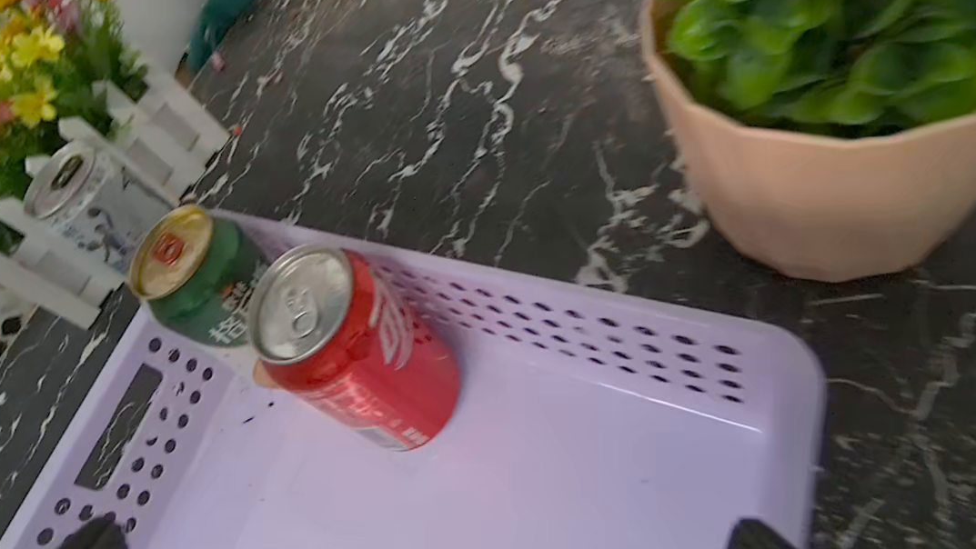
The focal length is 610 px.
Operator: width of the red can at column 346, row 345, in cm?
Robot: Just about 5.8 cm.
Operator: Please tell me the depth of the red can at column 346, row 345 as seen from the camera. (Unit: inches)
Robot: It's about 10.2 in away.
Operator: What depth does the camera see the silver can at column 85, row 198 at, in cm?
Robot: About 37.0 cm from the camera.
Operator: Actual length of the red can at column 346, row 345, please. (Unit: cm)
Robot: I'd say 11.8 cm.
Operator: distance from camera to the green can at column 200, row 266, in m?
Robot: It's 0.321 m away.
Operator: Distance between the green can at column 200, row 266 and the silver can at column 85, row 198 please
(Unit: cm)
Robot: My estimate is 10.6 cm.
